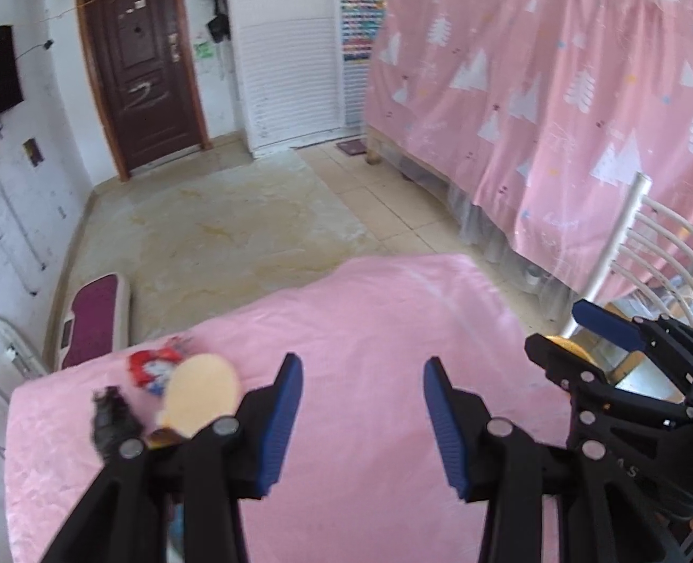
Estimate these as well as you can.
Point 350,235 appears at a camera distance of 1.60 meters.
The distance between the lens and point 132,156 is 2.27 meters.
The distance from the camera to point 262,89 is 1.99 meters.
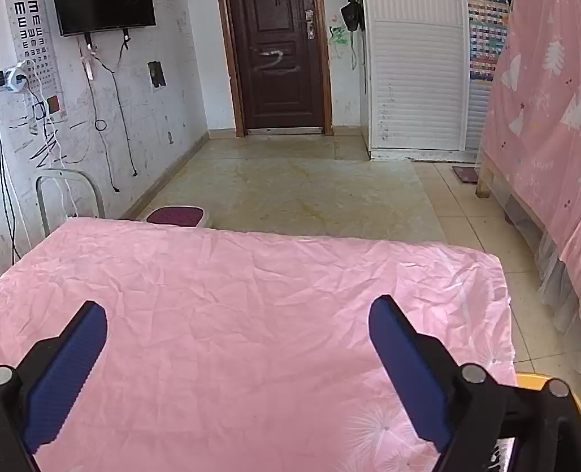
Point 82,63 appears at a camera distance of 1.31 meters.
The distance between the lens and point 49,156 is 1.20 meters.
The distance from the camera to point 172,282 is 0.35 meters.
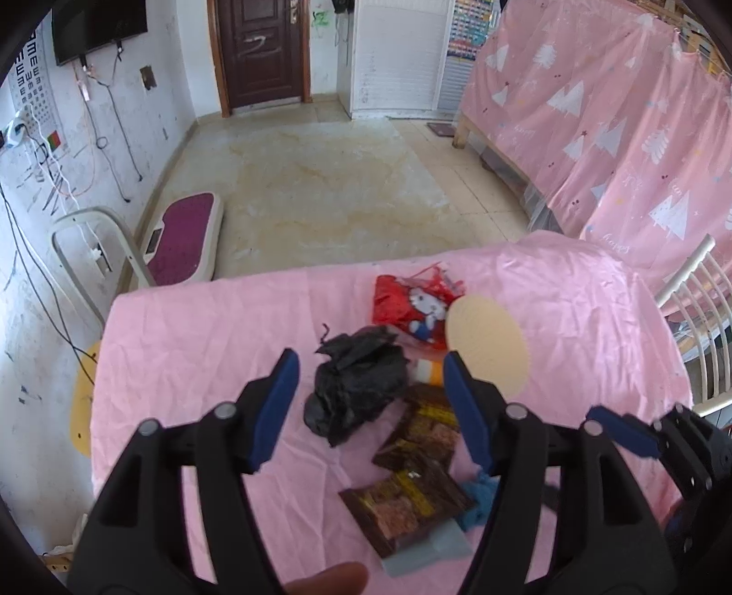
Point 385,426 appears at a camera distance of 0.16 meters.
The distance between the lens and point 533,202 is 1.27 meters.
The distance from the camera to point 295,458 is 0.14 meters.
